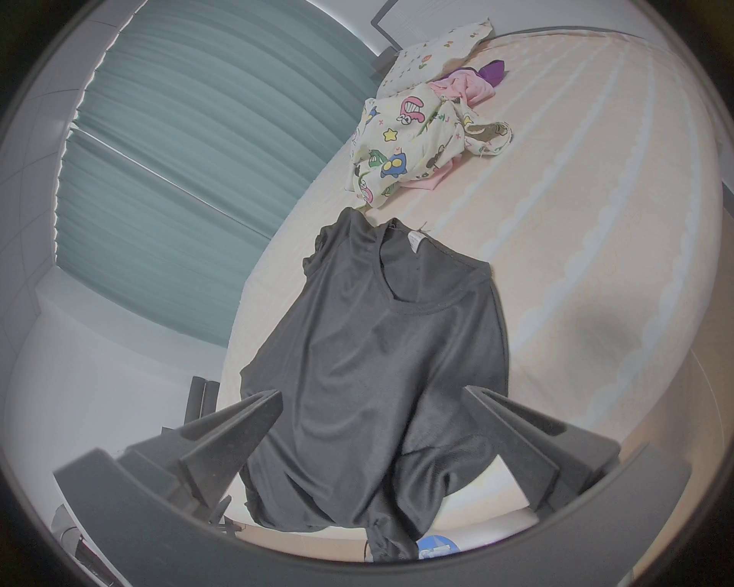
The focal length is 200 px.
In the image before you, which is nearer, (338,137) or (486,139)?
(486,139)

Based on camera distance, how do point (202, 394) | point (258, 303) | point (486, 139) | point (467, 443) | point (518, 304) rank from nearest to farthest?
point (467, 443) → point (518, 304) → point (486, 139) → point (258, 303) → point (202, 394)

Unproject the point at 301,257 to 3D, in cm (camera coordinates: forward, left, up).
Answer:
(56.0, 19.1, 10.8)

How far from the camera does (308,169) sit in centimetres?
134.4

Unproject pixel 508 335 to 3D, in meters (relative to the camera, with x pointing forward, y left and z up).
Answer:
(0.132, -0.111, -0.032)

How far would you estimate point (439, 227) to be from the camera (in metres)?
0.226

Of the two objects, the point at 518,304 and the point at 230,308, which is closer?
the point at 518,304

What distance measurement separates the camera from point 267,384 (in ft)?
1.256

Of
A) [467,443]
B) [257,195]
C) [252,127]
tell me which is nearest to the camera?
[467,443]

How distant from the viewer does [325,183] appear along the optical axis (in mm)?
807

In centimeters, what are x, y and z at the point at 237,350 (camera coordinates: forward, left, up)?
(72.5, 53.9, -23.8)

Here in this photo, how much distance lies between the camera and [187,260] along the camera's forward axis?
1416 millimetres

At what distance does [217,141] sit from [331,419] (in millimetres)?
1782

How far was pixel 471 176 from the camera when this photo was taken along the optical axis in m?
0.218

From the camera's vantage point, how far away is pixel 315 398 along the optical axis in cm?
25.5

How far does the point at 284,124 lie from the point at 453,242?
5.259 ft

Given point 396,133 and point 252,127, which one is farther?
point 252,127

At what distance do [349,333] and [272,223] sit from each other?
1.608m

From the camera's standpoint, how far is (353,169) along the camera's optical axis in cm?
30.1

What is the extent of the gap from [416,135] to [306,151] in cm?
144.2

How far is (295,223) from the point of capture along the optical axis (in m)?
0.885

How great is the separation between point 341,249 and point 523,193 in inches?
11.78

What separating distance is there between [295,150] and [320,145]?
19.3 centimetres
